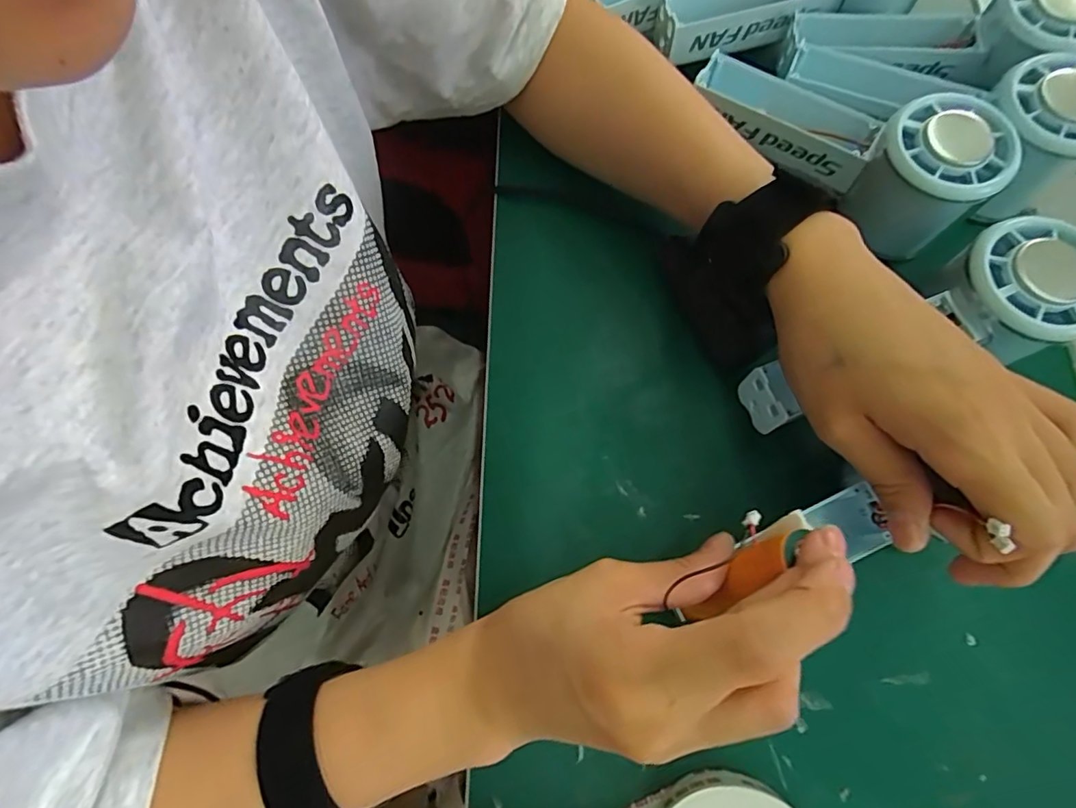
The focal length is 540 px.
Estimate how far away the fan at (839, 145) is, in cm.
27.3
